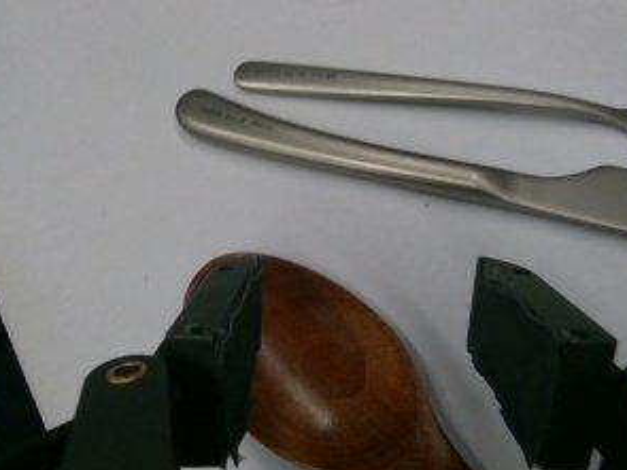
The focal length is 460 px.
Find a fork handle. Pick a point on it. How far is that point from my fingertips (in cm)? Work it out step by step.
Where the fingertips would meet: pixel (357, 282), depth ≈ 11.2 cm
Fork handle: pixel (262, 77), depth ≈ 16.4 cm
Forward = object depth - fingertip depth = 16.4 - 11.2 = 5.2 cm
Right of the fingertips ≈ -2.9 cm
Down from the fingertips ≈ -7.0 cm
Total distance = √(forward² + right² + down²) = √(5.2² + (-2.9)² + (-7.0)²) = 9.2 cm
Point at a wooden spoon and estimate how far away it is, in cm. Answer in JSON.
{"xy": [345, 420], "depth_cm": 10.4}
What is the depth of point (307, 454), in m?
0.11
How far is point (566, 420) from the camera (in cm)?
6.7
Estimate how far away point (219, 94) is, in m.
0.17
